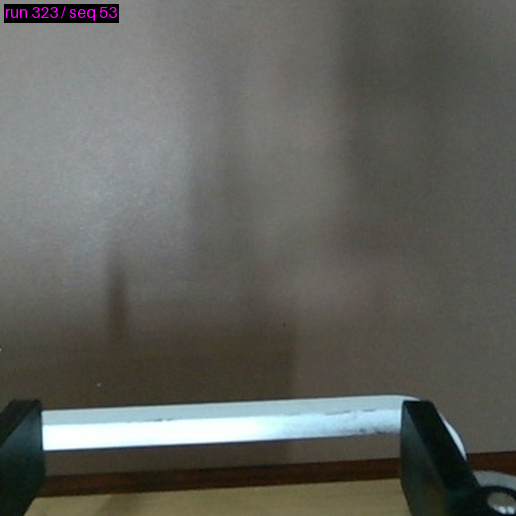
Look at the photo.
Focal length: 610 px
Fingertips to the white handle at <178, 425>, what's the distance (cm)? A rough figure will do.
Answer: 2 centimetres
